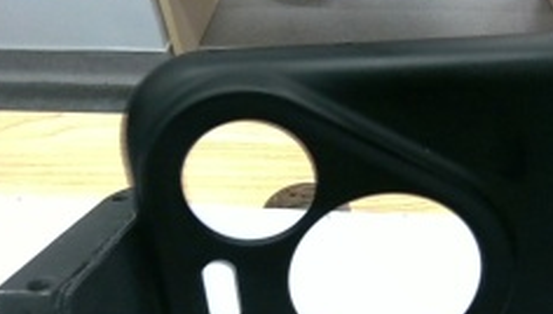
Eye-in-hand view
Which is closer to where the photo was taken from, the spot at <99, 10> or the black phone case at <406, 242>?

black phone case at <406, 242>

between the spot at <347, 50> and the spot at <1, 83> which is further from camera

spot at <1, 83>

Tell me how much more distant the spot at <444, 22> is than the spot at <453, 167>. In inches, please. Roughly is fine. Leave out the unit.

60

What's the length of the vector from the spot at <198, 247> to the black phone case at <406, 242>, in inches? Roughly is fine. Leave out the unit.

7

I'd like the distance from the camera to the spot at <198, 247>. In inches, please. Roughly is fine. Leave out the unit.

3

